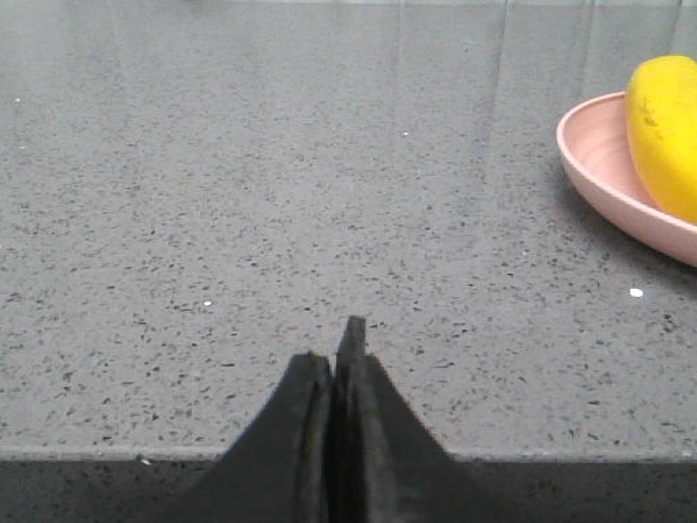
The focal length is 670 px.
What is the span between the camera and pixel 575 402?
0.668 ft

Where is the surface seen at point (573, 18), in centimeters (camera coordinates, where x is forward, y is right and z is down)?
(66.7, 22.4, -24.2)

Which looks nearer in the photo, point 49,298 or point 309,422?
point 309,422

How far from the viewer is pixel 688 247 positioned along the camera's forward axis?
241mm

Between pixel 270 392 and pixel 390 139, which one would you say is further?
pixel 390 139

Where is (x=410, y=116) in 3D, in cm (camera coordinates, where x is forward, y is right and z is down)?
(42.0, 3.9, -9.2)

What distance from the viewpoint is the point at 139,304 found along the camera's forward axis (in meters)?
0.244

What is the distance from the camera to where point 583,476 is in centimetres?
18.6

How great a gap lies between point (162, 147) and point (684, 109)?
0.262 meters

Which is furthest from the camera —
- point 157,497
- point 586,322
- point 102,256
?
point 102,256

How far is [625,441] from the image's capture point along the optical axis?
190 millimetres

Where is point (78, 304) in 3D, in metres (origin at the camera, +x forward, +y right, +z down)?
(0.244, -0.099, 0.016)

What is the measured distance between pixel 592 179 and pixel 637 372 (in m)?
0.093

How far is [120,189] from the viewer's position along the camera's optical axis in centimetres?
32.5

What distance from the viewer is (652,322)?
0.237 meters

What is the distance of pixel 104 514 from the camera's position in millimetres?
191

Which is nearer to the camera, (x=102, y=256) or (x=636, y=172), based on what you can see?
(x=102, y=256)

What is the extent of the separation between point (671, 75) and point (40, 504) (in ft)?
1.050

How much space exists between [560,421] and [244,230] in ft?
0.510

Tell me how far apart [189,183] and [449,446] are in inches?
7.96

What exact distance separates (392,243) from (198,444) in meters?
0.128

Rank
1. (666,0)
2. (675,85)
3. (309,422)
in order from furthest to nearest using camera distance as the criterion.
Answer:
(666,0) → (675,85) → (309,422)

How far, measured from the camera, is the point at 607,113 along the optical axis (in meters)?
0.349
